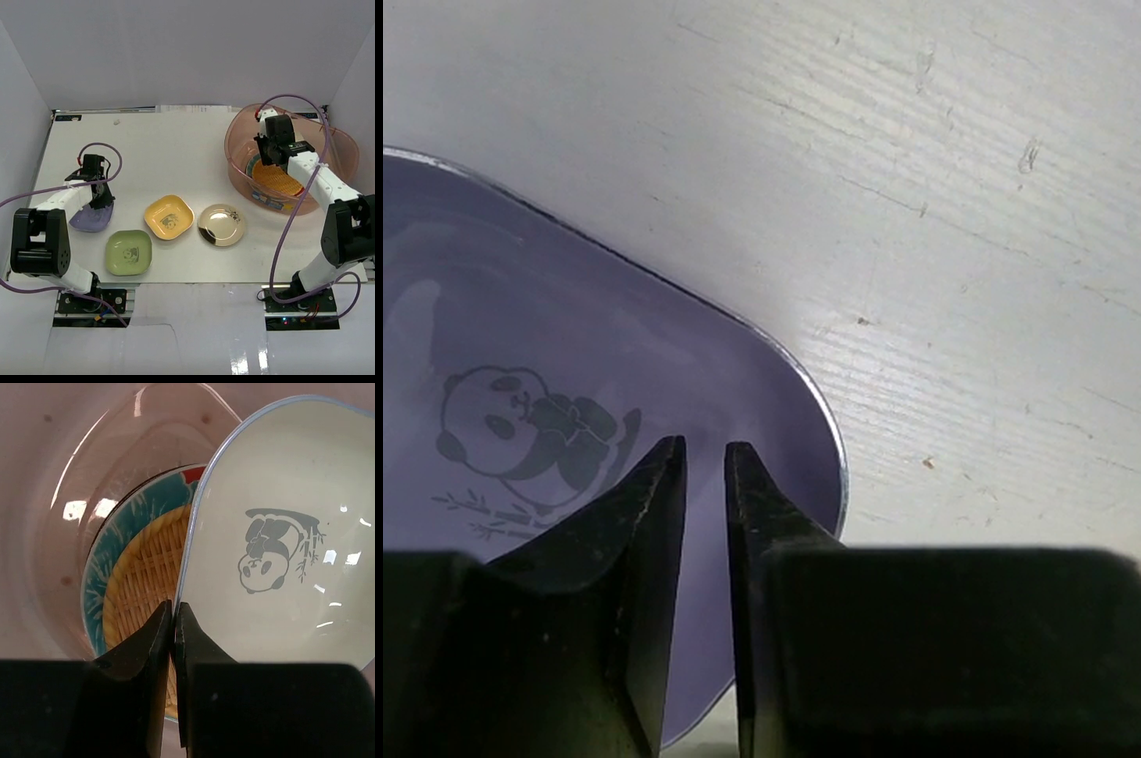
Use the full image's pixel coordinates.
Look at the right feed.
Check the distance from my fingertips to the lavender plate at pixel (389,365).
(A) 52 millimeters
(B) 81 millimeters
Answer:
(B)
